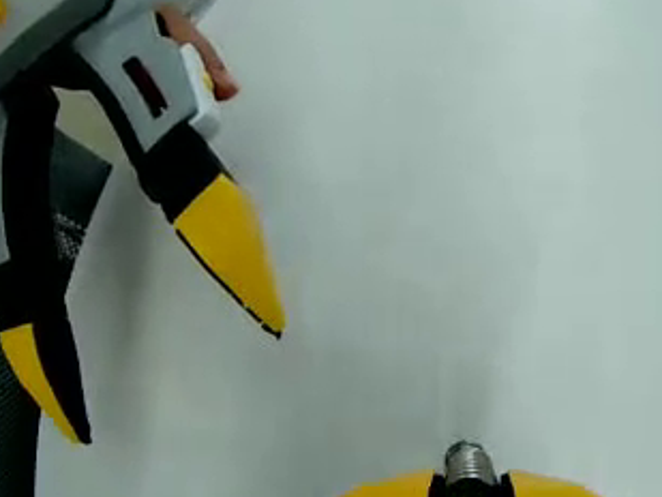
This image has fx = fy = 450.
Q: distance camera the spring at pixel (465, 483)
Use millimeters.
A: 107 mm
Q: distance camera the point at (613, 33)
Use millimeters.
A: 220 mm
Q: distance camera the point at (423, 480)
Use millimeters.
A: 96 mm
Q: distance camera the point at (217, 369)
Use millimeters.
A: 202 mm
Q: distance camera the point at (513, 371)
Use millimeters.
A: 171 mm
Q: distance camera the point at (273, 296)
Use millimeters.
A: 141 mm
